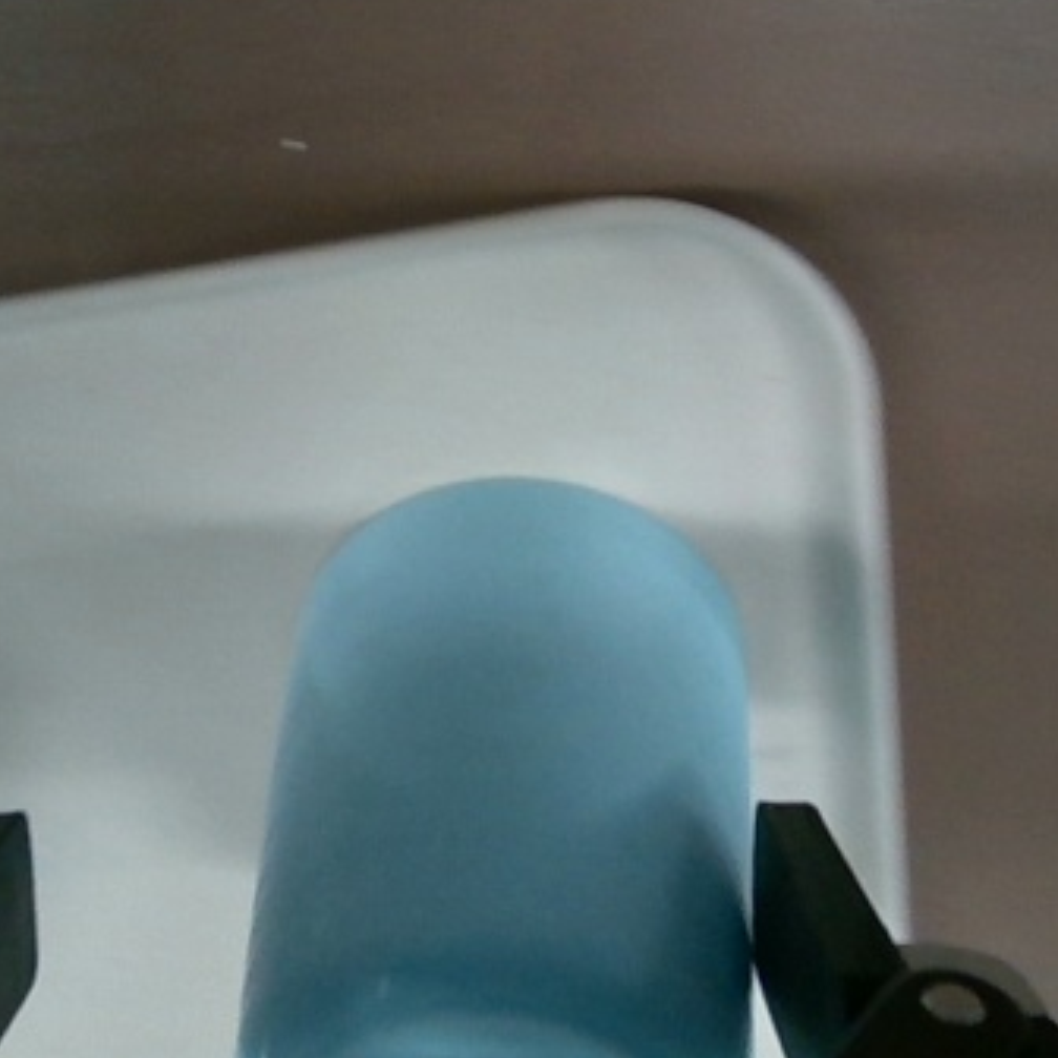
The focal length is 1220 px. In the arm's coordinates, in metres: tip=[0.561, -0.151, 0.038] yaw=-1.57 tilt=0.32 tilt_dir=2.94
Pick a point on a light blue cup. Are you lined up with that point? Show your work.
Light blue cup: pixel (505, 883)
Where the gripper would land: (428, 646)
Gap right in the image ≈ 0.016 m
Gap up in the image ≈ 0.022 m, after correcting for the viewing angle (in raw pixels, the point is below the landing spot)
Image right, in the arm's axes = (cos(yaw), sin(yaw)) = (cos(-1.57), sin(-1.57)) = (0.001, -1.000)
Image up, in the arm's axes = (-sin(yaw), cos(yaw)) = (1.000, 0.001)
Move = gap right * image right + gap up * image up = 0.016 * (0.001, -1.000) + 0.022 * (1.000, 0.001) = (0.022, -0.016) m
New position = tip + move = (0.561, -0.151) + (0.022, -0.016) = (0.583, -0.167) m
Distance to move = sqrt(0.022^2 + (-0.016)^2) = 0.027 m
Lined up (within 0.02 m)? 0.027 >= 0.02, so no
